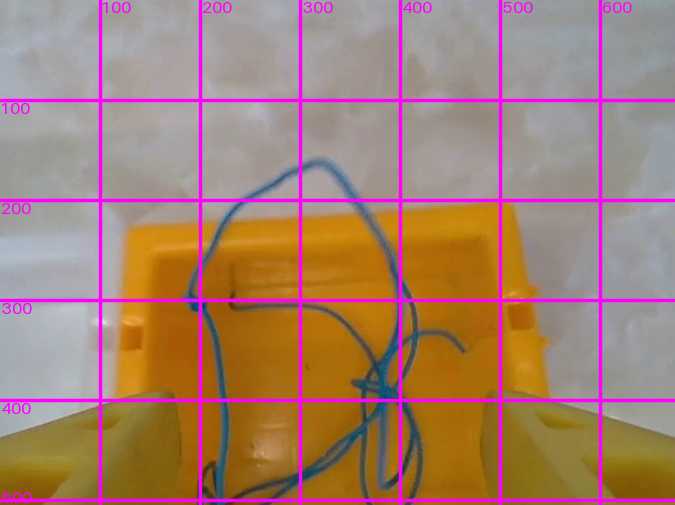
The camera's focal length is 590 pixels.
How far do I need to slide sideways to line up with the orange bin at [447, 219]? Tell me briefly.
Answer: Maybe 1.4 inches to the right.
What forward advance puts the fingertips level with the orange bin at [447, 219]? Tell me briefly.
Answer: Estimated 3.5 inches.
